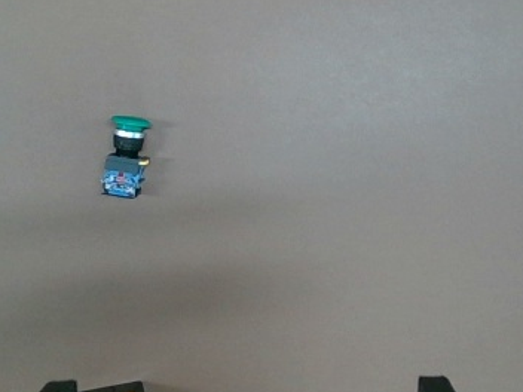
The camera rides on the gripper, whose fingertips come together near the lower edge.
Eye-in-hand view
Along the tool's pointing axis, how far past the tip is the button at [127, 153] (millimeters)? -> 414
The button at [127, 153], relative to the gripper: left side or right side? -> left
